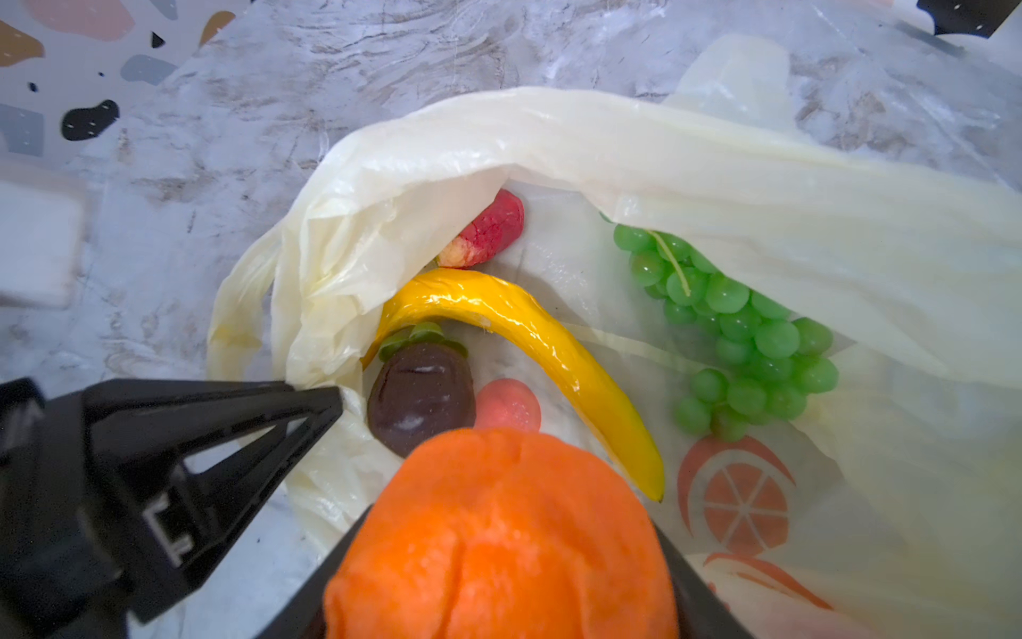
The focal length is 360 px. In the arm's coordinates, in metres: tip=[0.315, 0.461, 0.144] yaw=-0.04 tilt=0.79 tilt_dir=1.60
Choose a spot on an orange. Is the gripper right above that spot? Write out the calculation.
Orange: at (505, 542)
Where the gripper would land: (506, 522)
Gap right in the image ≈ 0.002 m
Gap up in the image ≈ 0.004 m
Image right, in the arm's axes = (cos(yaw), sin(yaw)) = (cos(-0.04), sin(-0.04)) = (0.999, -0.040)
Image up, in the arm's axes = (-sin(yaw), cos(yaw)) = (0.040, 0.999)
Move = gap right × image right + gap up × image up = 0.002 × (0.999, -0.040) + 0.004 × (0.040, 0.999) = (0.002, 0.004) m
New position = tip + move = (0.315, 0.461) + (0.002, 0.004) = (0.317, 0.465) m
Length of the move = √(0.002² + 0.004²) = 0.004 m
Lined up (within 0.02 m)? 0.004 < 0.02, so yes
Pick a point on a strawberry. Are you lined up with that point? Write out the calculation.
Strawberry: at (487, 236)
Where the gripper would land: (506, 522)
Gap right in the image ≈ -0.018 m
Gap up in the image ≈ 0.129 m
Image right, in the arm's axes = (cos(yaw), sin(yaw)) = (cos(-0.04), sin(-0.04)) = (0.999, -0.040)
Image up, in the arm's axes = (-sin(yaw), cos(yaw)) = (0.040, 0.999)
Move = gap right × image right + gap up × image up = -0.018 × (0.999, -0.040) + 0.129 × (0.040, 0.999) = (-0.013, 0.130) m
New position = tip + move = (0.315, 0.461) + (-0.013, 0.130) = (0.302, 0.591) m
Length of the move = √((-0.013)² + 0.130²) = 0.131 m
Lined up (within 0.02 m)? 0.131 ≥ 0.02, so no
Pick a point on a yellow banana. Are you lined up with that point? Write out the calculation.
Yellow banana: at (474, 298)
Where the gripper would land: (506, 522)
Gap right in the image ≈ -0.025 m
Gap up in the image ≈ 0.093 m
Image right, in the arm's axes = (cos(yaw), sin(yaw)) = (cos(-0.04), sin(-0.04)) = (0.999, -0.040)
Image up, in the arm's axes = (-sin(yaw), cos(yaw)) = (0.040, 0.999)
Move = gap right × image right + gap up × image up = -0.025 × (0.999, -0.040) + 0.093 × (0.040, 0.999) = (-0.021, 0.094) m
New position = tip + move = (0.315, 0.461) + (-0.021, 0.094) = (0.294, 0.555) m
Length of the move = √((-0.021)² + 0.094²) = 0.096 m
Lined up (within 0.02 m)? 0.096 ≥ 0.02, so no
